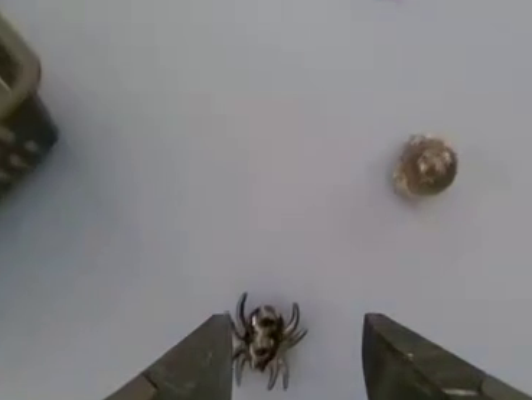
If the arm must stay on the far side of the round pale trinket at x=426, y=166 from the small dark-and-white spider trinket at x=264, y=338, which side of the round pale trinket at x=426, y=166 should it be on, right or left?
Right.
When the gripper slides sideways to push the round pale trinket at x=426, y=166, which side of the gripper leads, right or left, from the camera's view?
Right.
